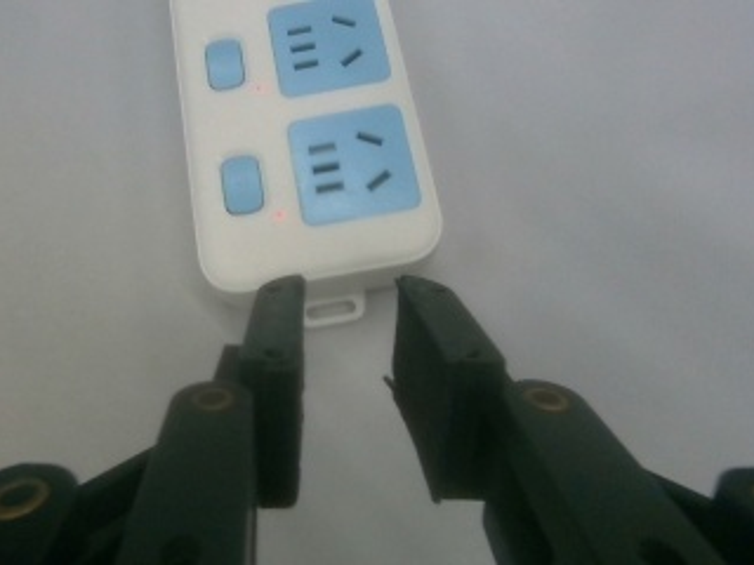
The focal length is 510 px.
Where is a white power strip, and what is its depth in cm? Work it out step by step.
Pixel: (314, 201)
Edge pixels: (190, 168), (422, 143)
Apparent span = √((422 − 190)² + (168 − 143)²) = 233 px
Real span ≈ 7.0 cm
Depth = focal length × real span ÷ apparent span = 510 × 7.0 ÷ 233 = 15.3 cm
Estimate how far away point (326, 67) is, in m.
0.16
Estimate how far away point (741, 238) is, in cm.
16.7
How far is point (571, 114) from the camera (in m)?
0.18
